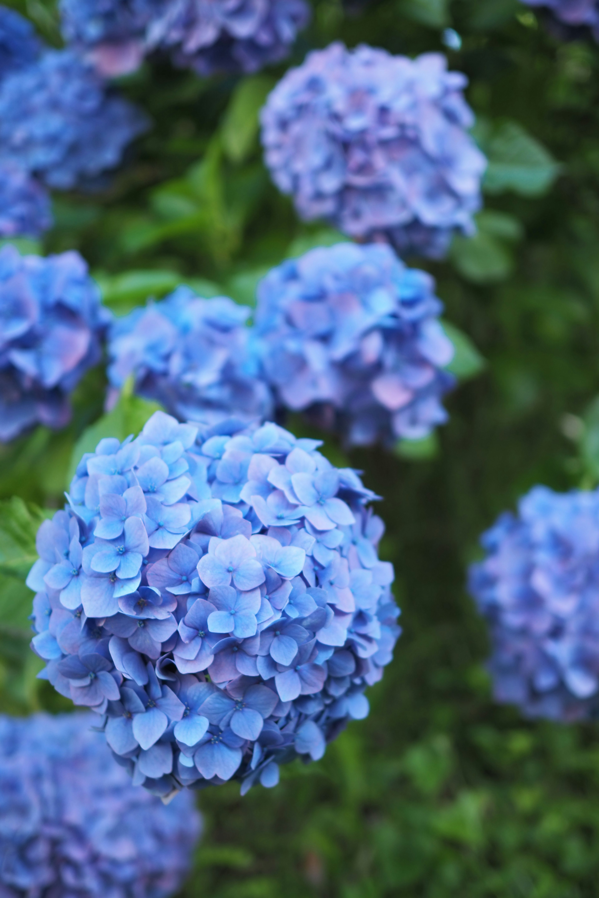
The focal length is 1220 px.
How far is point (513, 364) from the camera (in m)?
1.074
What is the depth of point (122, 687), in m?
0.561
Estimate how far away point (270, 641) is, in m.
0.554
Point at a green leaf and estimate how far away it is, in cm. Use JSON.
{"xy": [244, 117], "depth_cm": 93.1}
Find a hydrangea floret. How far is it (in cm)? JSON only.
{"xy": [214, 601], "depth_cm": 55.1}
